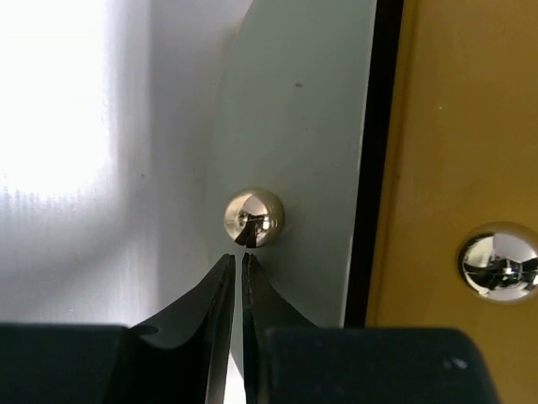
how far r the fingers from the yellow drawer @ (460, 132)
Tell me briefly. Estimated at 9.0cm.
Depth of the shiny knob from the viewer? Tell me briefly. 13.1cm, roughly.
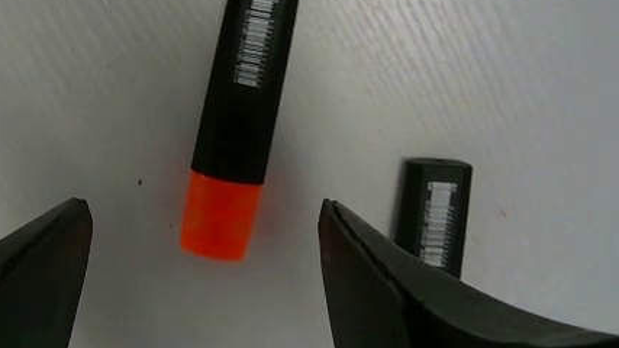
how far r the fingers from the orange-capped highlighter @ (239, 105)
Tell me briefly. Estimated at 6.0cm.
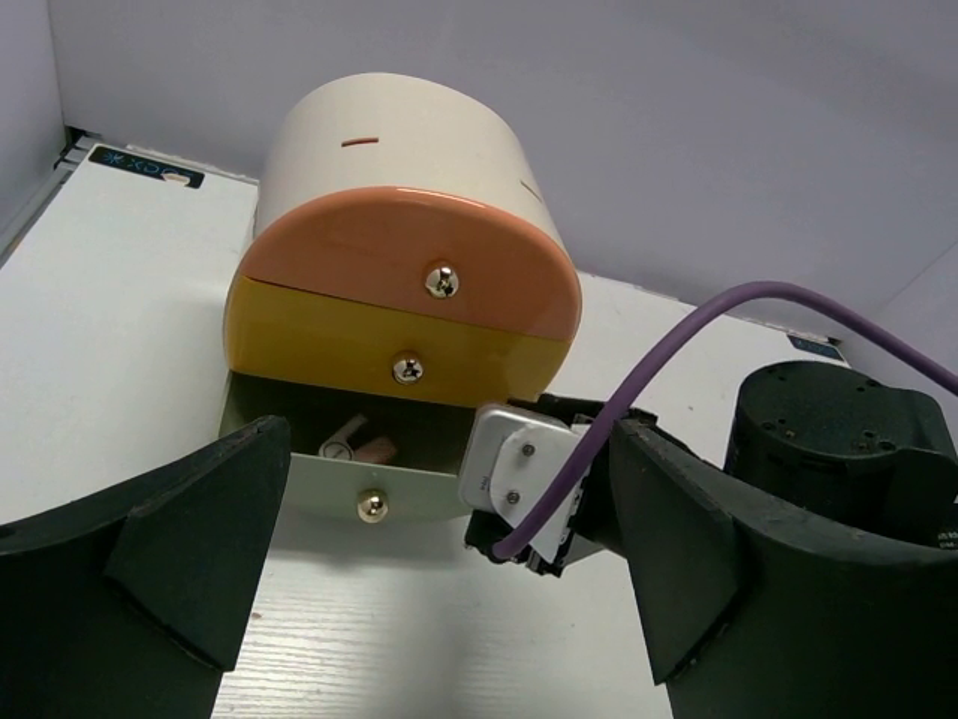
how far r the fingers from the orange drawer @ (374, 253)
Tell me briefly. Estimated at 20.1cm.
